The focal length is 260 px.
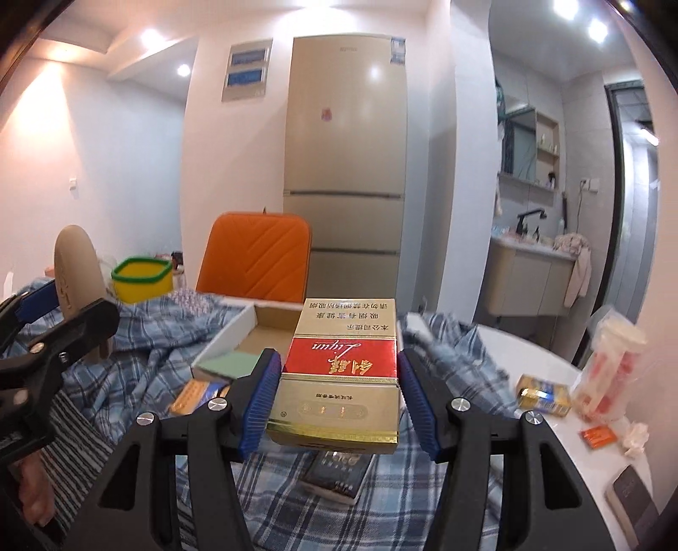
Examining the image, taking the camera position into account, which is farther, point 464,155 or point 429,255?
point 429,255

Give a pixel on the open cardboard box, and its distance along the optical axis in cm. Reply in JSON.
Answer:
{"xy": [271, 326], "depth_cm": 42.6}

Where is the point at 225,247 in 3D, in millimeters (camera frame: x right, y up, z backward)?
(-304, 103, -650)

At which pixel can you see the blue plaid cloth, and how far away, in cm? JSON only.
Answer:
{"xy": [157, 339], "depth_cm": 30.9}

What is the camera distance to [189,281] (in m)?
1.772

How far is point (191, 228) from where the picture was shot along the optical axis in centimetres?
162.5

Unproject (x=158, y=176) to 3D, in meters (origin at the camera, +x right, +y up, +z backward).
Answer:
(-2.256, 1.363, -2.481)

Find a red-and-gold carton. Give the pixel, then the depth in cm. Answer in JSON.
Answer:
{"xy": [339, 373], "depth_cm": 11.3}

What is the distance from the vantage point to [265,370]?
0.099 m

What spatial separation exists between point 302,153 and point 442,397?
3.621 ft

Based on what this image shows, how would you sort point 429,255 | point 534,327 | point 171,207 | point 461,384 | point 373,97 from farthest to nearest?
1. point 171,207
2. point 534,327
3. point 429,255
4. point 373,97
5. point 461,384

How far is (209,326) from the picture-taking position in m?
0.414

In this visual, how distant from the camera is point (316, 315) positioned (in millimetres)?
149

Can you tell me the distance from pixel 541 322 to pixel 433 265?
4.232 feet

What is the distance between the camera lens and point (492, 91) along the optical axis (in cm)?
87.1

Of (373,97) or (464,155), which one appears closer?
(373,97)

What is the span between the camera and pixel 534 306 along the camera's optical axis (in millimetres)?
1249

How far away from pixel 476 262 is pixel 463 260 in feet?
0.240

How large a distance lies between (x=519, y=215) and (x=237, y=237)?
1.731m

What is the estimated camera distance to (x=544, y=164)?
1.305 meters
